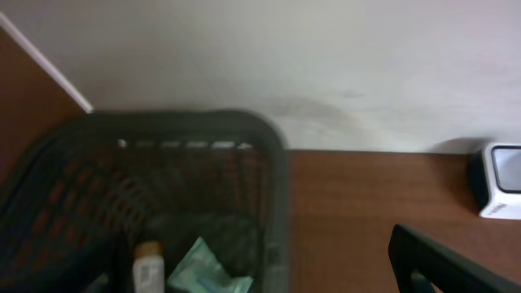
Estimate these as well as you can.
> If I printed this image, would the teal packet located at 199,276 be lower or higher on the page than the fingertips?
lower
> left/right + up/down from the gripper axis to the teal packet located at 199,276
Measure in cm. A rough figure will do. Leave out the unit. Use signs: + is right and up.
-10, -29
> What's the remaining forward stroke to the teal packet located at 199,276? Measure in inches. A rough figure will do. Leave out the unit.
8
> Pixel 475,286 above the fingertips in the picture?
no
